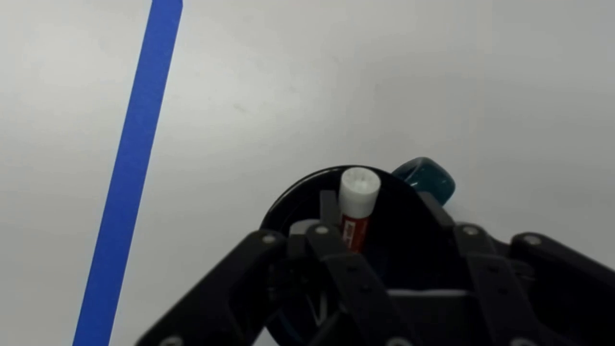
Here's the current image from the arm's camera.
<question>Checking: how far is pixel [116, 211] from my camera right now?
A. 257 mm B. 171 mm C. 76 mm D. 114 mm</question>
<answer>A</answer>
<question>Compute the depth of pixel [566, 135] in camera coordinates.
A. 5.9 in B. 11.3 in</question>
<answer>B</answer>
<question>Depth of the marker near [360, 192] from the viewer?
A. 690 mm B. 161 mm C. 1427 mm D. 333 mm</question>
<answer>B</answer>
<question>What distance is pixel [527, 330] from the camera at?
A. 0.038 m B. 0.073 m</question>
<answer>B</answer>
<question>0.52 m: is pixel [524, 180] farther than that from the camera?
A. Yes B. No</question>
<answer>B</answer>
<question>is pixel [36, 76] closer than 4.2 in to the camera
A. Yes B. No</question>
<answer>B</answer>
